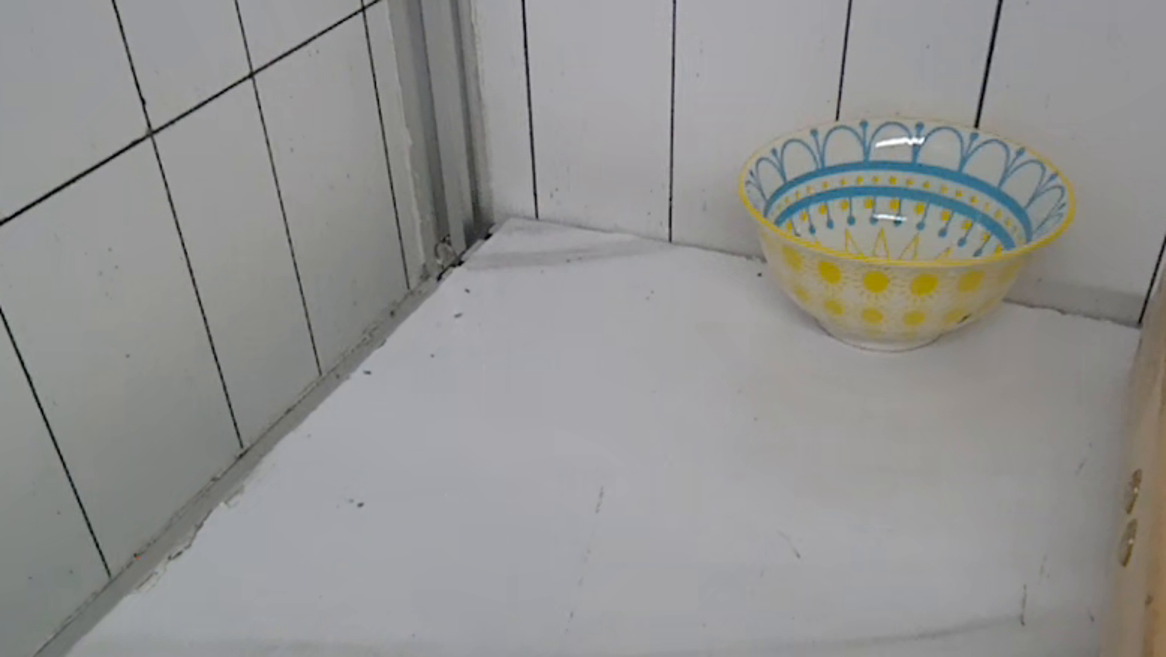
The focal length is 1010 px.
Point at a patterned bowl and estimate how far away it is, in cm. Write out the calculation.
Location: (902, 215)
Edges: (906, 122), (906, 348)
Size in pixels = 348 - 122 = 226 px
Actual size ~ 9.1 cm
Depth = focal length * actual size / size in pixels = 1010 * 9.1 / 226 = 40.7 cm
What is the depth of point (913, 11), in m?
0.374
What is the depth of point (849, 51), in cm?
39.0
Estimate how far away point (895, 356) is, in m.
0.384
